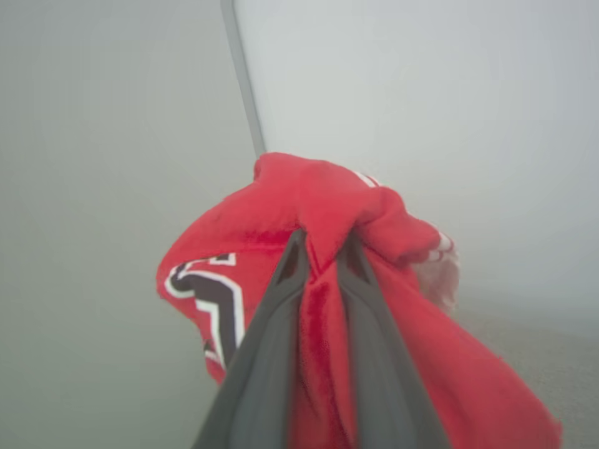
Of point (54, 114) and point (261, 49), the more remote from the camera is point (261, 49).
Point (173, 174) appears at a camera distance of 20.7 inches.
The distance from the camera to point (405, 143) is 20.5 inches.
Point (219, 62) is at a depth of 22.5 inches.
The z-distance from the camera to point (62, 63) is 15.7 inches.
The distance between the lens and point (33, 360) is 15.9 inches.
